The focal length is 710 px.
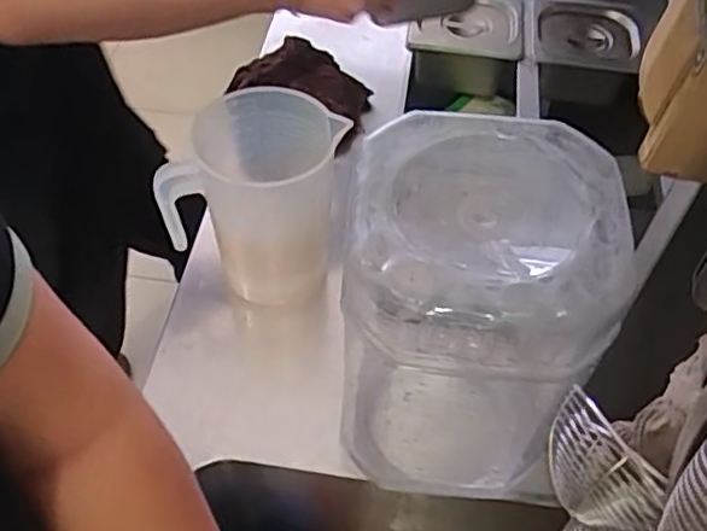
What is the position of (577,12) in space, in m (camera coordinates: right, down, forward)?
(0.342, -0.387, 1.088)

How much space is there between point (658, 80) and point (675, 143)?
0.095 ft

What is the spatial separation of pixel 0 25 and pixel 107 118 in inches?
21.21

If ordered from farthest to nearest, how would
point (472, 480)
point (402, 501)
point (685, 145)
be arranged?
point (402, 501)
point (472, 480)
point (685, 145)

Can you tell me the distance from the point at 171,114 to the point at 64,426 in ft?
4.75

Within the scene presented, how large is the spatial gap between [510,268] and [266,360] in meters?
0.45

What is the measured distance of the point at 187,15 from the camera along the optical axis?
68.3cm

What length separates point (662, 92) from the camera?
32.0cm

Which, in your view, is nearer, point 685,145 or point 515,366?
point 685,145

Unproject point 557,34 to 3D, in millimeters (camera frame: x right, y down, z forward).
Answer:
(308, -348, 1073)

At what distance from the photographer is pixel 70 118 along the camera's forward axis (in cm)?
112.7

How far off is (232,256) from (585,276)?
38.7cm

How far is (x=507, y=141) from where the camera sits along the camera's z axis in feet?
1.56

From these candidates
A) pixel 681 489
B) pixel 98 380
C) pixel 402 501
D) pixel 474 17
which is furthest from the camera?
pixel 474 17

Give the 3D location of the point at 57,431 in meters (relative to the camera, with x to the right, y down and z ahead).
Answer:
(-0.152, 0.085, 0.365)

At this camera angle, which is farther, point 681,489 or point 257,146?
point 257,146

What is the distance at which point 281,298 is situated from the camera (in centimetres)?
76.0

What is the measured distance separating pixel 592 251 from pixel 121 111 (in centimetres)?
95.4

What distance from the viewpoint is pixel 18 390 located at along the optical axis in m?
0.34

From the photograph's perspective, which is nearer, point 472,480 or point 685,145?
point 685,145

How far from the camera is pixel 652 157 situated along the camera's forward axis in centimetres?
32.9

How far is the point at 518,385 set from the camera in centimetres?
44.7

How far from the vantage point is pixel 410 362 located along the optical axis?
0.44 meters
